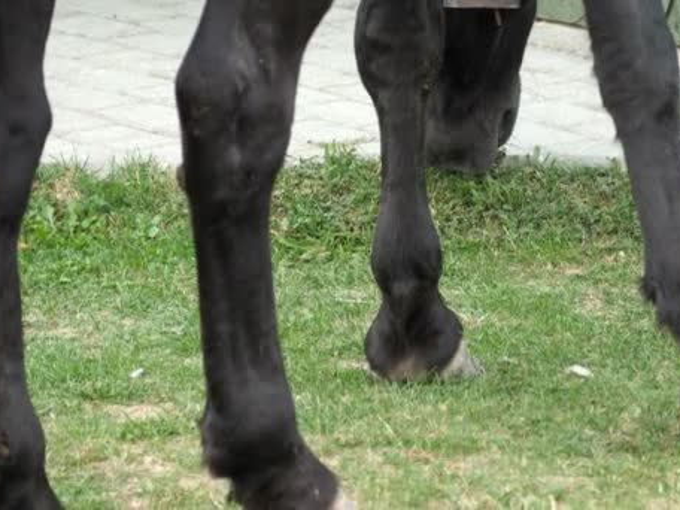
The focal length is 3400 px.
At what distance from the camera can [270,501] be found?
5.96m

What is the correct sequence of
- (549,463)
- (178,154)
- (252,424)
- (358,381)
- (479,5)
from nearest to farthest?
(252,424)
(549,463)
(358,381)
(479,5)
(178,154)

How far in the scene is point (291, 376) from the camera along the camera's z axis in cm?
846

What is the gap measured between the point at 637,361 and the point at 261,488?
8.87ft

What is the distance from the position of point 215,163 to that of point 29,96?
42 cm

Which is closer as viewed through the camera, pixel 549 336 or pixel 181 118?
pixel 181 118

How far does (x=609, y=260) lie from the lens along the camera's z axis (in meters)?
10.5

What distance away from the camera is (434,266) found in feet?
26.9

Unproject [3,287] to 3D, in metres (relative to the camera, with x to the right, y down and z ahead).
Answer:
(-0.61, 0.06, 6.13)

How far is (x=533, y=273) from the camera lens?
10.3 m

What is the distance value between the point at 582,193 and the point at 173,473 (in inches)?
171

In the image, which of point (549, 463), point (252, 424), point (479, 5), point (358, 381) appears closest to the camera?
point (252, 424)

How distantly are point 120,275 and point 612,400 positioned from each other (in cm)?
284

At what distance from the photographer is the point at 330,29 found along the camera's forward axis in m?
17.1

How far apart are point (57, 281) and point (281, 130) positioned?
426cm

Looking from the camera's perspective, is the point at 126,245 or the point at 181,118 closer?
the point at 181,118

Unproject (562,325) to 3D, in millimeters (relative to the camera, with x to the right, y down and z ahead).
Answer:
(605, 192, 9228)

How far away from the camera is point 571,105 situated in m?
14.2

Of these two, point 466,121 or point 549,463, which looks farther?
point 466,121

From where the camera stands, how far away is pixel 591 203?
11119 mm

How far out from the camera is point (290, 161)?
39.3ft

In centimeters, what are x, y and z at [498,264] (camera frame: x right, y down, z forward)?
(49, 3, 1044)

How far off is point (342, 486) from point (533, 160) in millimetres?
5430
